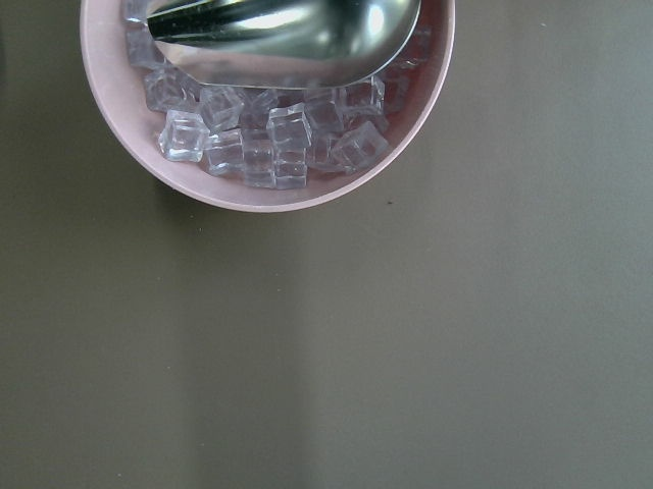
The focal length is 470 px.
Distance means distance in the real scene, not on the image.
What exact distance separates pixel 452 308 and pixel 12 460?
364 millimetres

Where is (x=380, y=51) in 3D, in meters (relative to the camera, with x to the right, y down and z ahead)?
(0.027, -0.099, 0.243)

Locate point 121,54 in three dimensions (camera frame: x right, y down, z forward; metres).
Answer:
(-0.122, -0.112, 0.280)

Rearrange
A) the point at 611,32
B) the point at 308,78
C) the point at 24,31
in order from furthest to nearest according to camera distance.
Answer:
the point at 24,31 > the point at 611,32 > the point at 308,78

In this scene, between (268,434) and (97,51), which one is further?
(268,434)

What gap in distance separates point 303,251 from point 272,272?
0.092 ft

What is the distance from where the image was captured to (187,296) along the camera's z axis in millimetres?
355

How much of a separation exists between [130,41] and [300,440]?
0.974 ft

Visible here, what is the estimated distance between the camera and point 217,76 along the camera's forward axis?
273 millimetres

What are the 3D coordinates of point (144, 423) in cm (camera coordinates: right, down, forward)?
(-14.1, 13.9, 36.3)

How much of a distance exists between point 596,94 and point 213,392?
351 mm

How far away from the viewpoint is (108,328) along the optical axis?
14.19 inches

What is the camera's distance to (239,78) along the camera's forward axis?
0.887 ft

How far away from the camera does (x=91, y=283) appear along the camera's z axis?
1.178 ft

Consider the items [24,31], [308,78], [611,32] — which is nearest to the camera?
[308,78]

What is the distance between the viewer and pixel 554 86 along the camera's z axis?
330 mm

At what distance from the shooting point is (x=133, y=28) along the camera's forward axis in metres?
0.279

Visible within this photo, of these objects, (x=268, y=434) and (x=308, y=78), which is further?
(x=268, y=434)

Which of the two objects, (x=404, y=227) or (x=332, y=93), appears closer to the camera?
(x=332, y=93)

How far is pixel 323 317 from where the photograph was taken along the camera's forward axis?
350 millimetres

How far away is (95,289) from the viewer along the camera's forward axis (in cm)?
35.9

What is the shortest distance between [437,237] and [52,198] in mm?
290

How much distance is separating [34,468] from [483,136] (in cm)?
42.8
